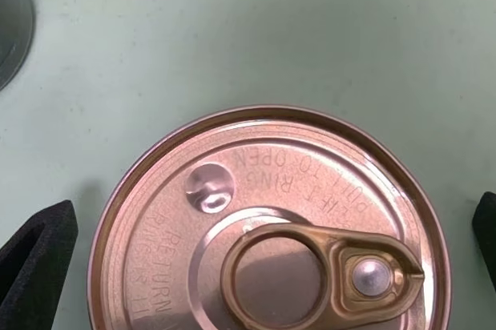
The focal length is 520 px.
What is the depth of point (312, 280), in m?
0.090
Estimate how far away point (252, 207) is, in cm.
9.3
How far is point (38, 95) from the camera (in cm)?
14.1
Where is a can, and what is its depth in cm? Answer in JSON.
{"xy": [272, 273], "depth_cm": 9.0}
